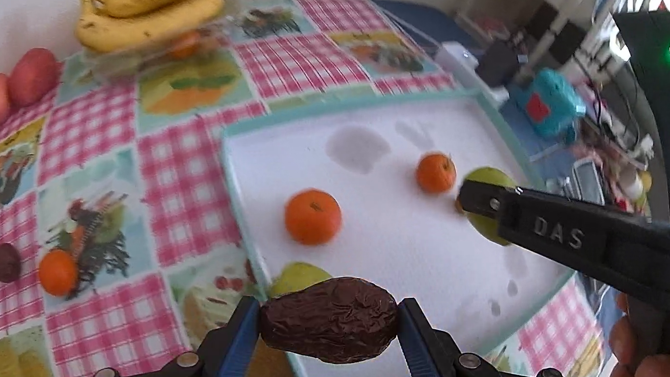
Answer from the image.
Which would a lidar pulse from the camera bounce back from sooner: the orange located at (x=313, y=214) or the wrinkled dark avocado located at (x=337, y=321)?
The wrinkled dark avocado
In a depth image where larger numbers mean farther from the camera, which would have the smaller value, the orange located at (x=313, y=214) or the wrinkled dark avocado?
The wrinkled dark avocado
